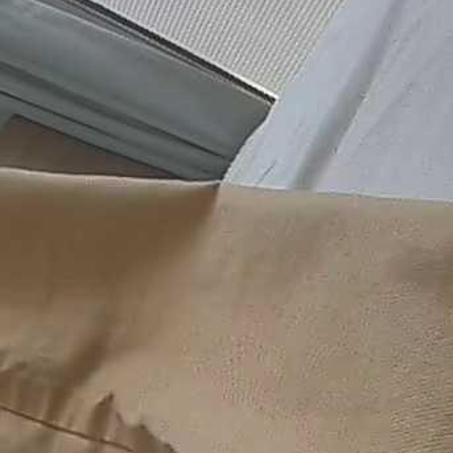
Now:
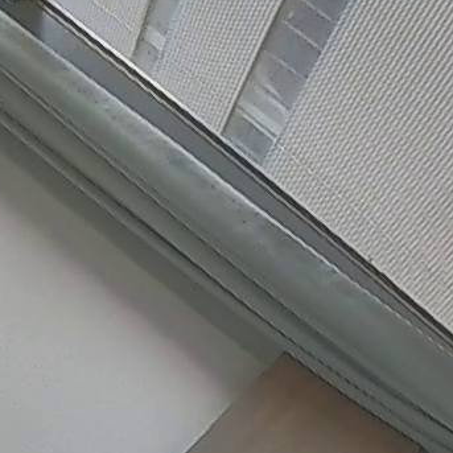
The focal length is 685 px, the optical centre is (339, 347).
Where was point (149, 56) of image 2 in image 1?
out of view
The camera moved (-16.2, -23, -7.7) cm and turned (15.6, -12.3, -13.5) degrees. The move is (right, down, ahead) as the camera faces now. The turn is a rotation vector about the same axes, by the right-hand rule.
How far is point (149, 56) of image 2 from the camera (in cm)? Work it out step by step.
Match in image 1: out of view, so can't triangulate
Depth by eye ≈ 156.3 cm
